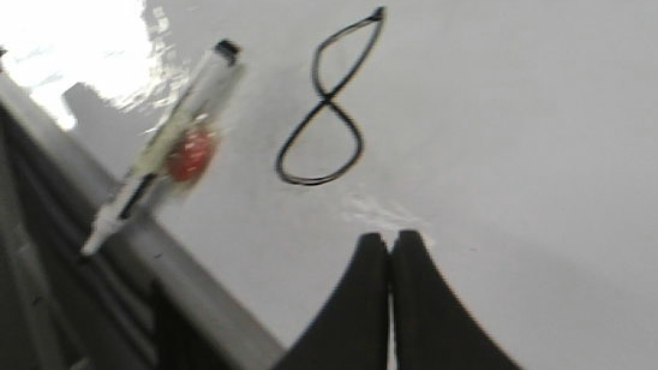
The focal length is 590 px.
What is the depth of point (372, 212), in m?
0.26
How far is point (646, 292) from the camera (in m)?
0.19
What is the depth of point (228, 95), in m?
0.34
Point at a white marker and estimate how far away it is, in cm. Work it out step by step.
Position in the image: (211, 76)
Opposite edges: (89, 255), (232, 45)
Apparent size = √((232 − 89)² + (255 − 45)²) = 254 px
Real size ≈ 13.6 cm
Distance = focal length × real size ÷ apparent size = 590 × 13.6 ÷ 254 = 31.6 cm
